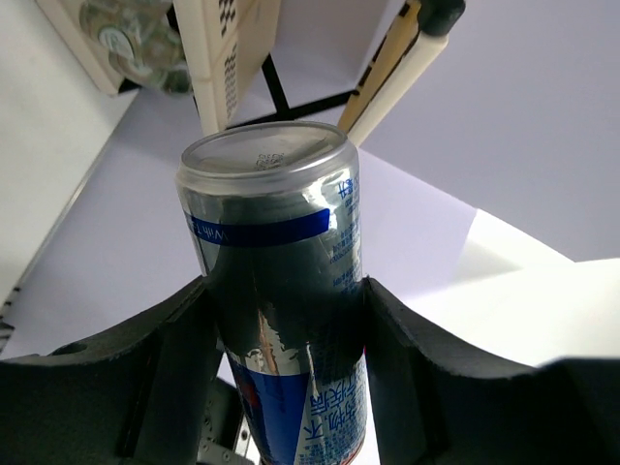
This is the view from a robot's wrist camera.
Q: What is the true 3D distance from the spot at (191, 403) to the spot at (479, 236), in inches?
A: 42.0 inches
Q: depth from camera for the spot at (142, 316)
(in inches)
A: 3.8 inches
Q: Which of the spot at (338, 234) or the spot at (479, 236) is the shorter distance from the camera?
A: the spot at (338, 234)
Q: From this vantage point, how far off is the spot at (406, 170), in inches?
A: 39.2 inches
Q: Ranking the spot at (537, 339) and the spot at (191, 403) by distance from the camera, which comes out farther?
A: the spot at (537, 339)
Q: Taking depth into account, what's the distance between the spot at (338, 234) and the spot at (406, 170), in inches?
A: 37.2 inches
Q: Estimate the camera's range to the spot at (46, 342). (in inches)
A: 30.4 inches
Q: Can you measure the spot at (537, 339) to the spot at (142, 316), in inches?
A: 47.1 inches
